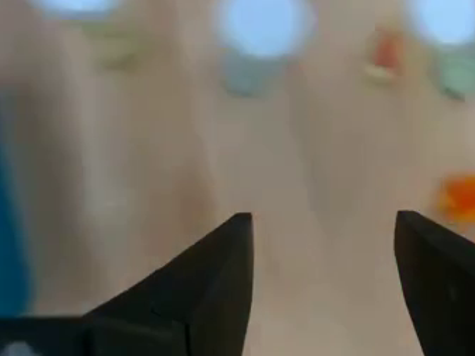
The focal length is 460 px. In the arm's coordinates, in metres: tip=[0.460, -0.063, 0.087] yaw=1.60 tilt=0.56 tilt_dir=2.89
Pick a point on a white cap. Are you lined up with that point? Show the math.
White cap: pixel (264, 16)
Where the gripper would land: (276, 235)
Gap right in the image ~ -0.014 m
Gap up in the image ~ 0.066 m
Image right, in the arm's axes = (cos(yaw), sin(yaw)) = (cos(1.60), sin(1.60)) = (-0.029, 1.000)
Image up, in the arm's axes = (-sin(yaw), cos(yaw)) = (-1.000, -0.029)
Move = gap right * image right + gap up * image up = -0.014 * (-0.029, 1.000) + 0.066 * (-1.000, -0.029) = (-0.066, -0.016) m
Target = tip + move = (0.460, -0.063) + (-0.066, -0.016) = (0.394, -0.079) m
Distance to move = sqrt((-0.066)**2 + (-0.016)**2) = 0.068 m
Lined up (within 0.02 m)? 0.068 >= 0.02, so no
